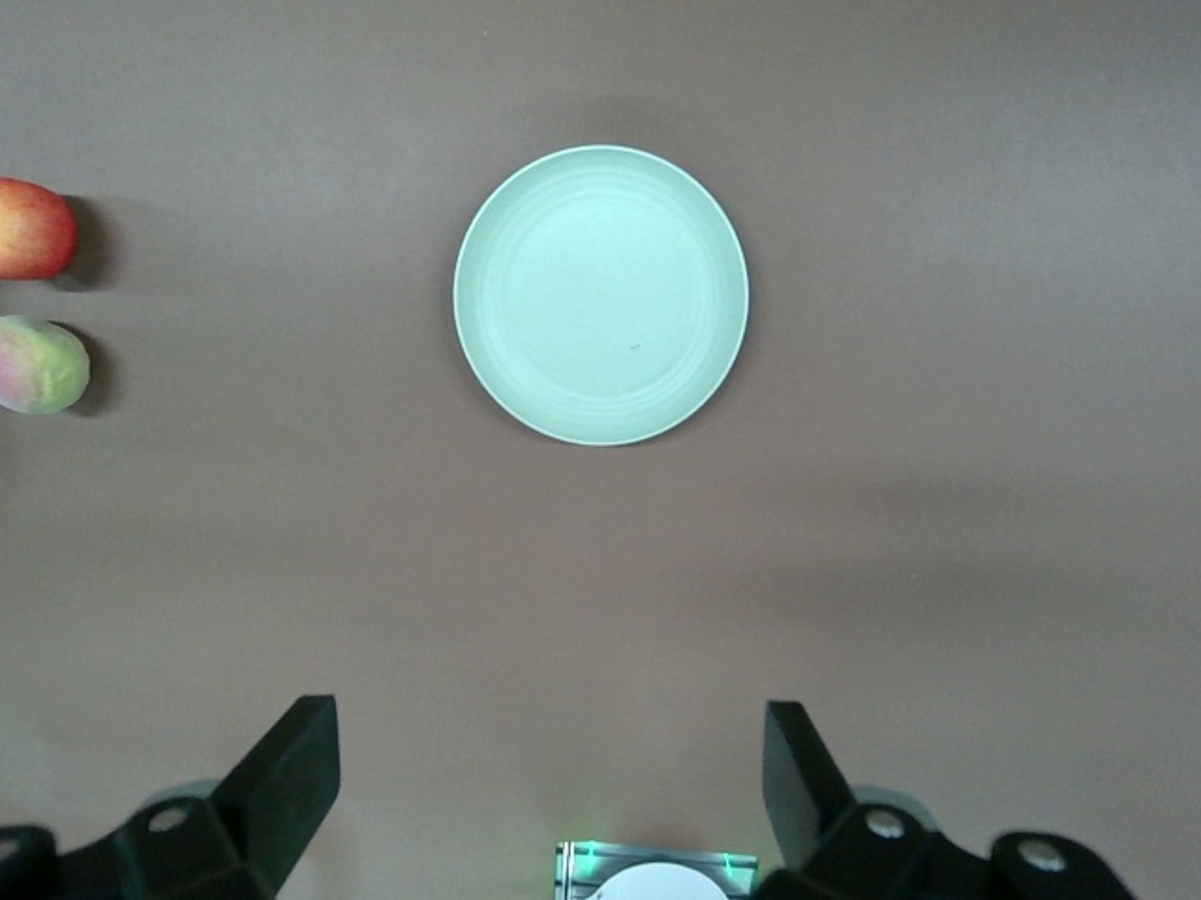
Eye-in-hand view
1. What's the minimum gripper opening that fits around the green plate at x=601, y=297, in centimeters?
~22.8 cm
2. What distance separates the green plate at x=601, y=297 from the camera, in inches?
~22.4 in
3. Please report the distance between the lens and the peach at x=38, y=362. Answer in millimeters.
~550 mm
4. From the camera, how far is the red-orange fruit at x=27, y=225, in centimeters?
~52.1 cm
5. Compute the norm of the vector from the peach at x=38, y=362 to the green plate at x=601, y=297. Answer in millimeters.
~434 mm
